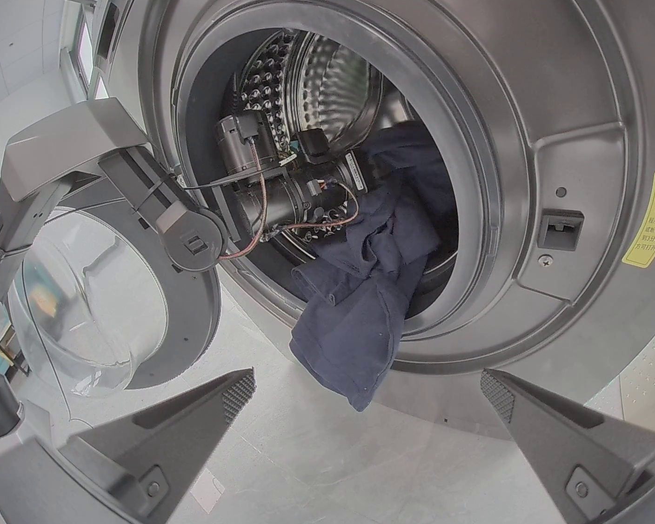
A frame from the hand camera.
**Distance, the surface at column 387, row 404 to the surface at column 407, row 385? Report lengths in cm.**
18.1 centimeters

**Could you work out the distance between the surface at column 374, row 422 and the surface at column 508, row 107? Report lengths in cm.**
56.1 centimeters

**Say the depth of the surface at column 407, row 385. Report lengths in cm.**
31.8 centimeters

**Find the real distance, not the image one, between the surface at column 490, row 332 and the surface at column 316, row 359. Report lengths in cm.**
17.2 centimeters

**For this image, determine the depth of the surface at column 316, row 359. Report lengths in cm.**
25.0 centimeters

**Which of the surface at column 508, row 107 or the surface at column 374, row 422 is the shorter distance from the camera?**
The surface at column 508, row 107

